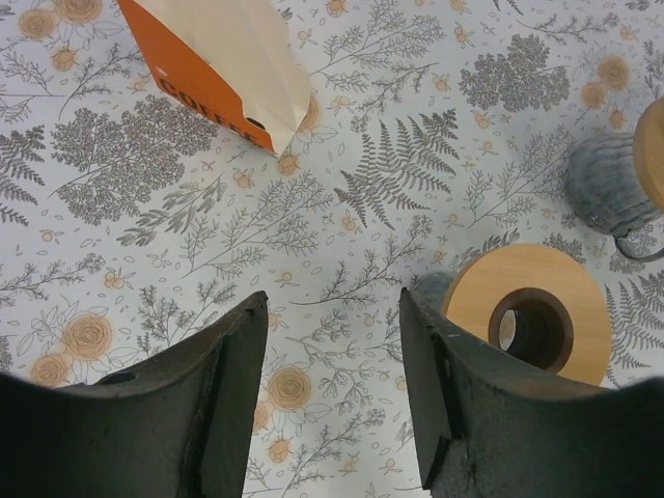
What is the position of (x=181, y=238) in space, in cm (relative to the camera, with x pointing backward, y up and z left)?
(-36.9, 1.1, 14.3)

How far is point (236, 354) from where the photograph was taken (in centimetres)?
10.3

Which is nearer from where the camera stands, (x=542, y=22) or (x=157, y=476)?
(x=157, y=476)

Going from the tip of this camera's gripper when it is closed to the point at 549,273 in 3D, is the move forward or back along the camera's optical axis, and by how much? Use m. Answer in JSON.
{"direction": "forward", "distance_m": 0.120}

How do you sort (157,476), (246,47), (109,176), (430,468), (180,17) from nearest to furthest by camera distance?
(157,476), (430,468), (180,17), (246,47), (109,176)

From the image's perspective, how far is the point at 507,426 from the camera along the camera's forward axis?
0.058 metres

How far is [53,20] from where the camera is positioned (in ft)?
1.200

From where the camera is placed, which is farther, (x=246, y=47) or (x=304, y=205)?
(x=304, y=205)

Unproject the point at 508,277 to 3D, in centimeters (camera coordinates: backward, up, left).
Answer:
(-26.4, -1.8, -11.1)

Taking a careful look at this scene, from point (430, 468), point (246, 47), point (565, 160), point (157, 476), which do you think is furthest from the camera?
point (565, 160)

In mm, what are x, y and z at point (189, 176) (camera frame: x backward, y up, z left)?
(-374, 68, 138)

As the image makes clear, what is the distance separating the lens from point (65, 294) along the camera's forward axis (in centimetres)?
34.9

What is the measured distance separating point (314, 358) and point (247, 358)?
273mm

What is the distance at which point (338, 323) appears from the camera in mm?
386

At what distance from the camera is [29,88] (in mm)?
358

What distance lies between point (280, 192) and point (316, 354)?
0.513 ft

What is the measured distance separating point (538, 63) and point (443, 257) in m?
0.246

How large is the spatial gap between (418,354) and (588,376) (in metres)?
0.213

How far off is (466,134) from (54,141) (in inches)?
15.46

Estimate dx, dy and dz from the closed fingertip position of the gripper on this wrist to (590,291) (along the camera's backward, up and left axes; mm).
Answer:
(-124, -8, -173)

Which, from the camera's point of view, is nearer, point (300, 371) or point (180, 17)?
point (180, 17)

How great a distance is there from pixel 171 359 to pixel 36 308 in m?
0.343

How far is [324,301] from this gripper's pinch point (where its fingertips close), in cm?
23.9

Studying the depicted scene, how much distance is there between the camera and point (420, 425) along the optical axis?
0.117 metres

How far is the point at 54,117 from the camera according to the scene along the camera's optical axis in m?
0.359

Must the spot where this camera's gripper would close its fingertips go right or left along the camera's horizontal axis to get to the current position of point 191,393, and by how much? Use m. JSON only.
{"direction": "left", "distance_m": 0.024}

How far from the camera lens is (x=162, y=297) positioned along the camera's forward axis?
0.362 m
